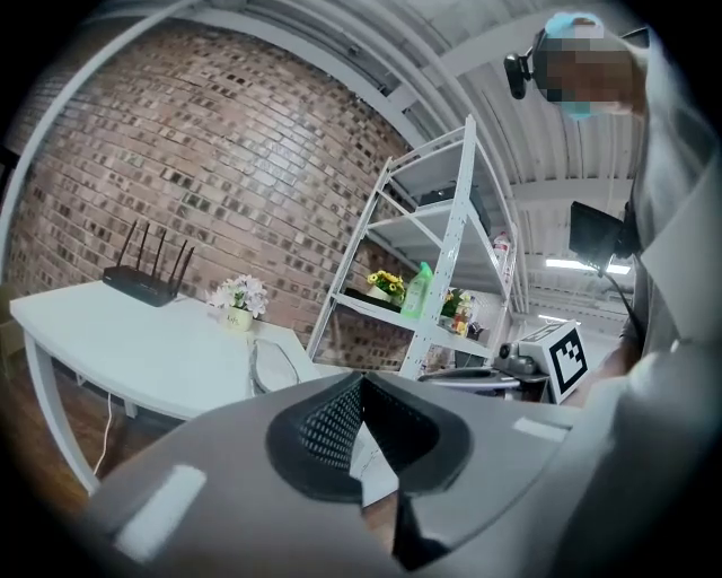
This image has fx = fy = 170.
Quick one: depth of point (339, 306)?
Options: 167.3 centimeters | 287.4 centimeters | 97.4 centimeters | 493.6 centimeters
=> 97.4 centimeters
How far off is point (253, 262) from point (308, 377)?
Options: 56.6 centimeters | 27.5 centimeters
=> 56.6 centimeters
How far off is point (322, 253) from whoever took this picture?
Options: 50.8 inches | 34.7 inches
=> 34.7 inches
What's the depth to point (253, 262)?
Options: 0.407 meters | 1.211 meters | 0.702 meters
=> 0.702 meters
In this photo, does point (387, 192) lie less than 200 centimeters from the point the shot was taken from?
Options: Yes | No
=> Yes
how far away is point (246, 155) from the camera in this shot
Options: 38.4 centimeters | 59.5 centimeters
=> 59.5 centimeters
